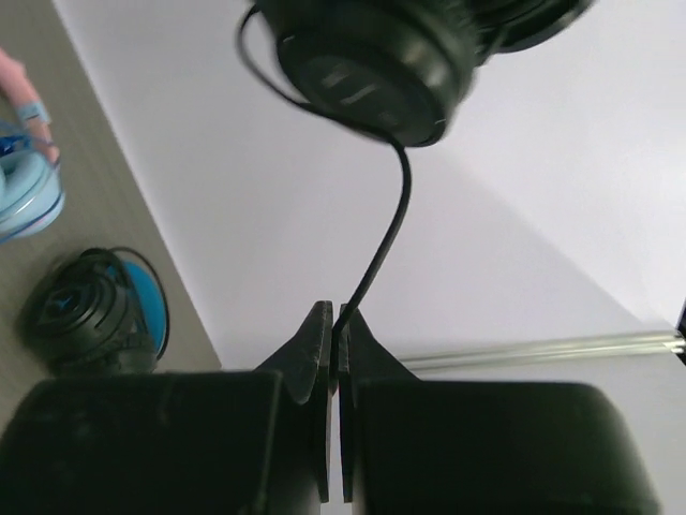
The z-distance from the camera to the surface at (198,136) is 64.8 centimeters.
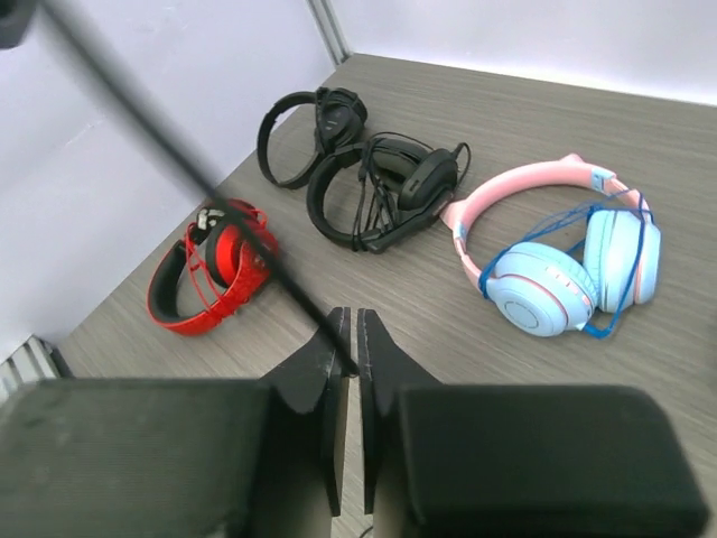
The z-distance from the camera to the surface at (63,91) is 57.9 centimeters.
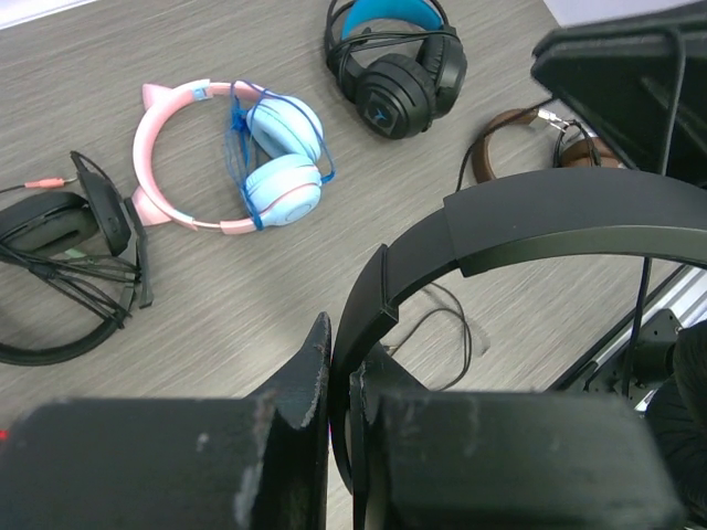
The z-distance from the camera to the surface at (112,377) is 43.9 centimeters.
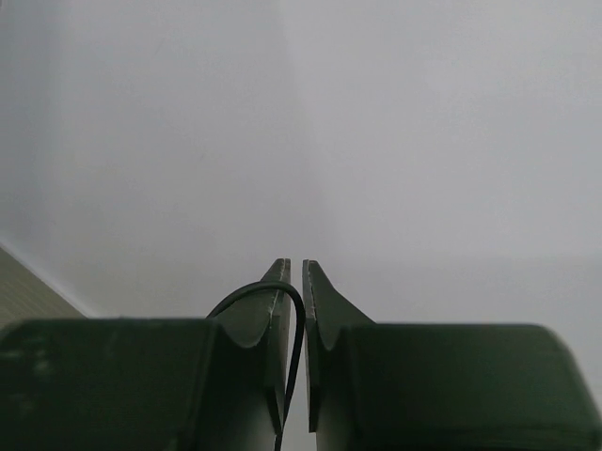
The z-distance from the camera to the surface at (129,70) is 51.8 centimeters.
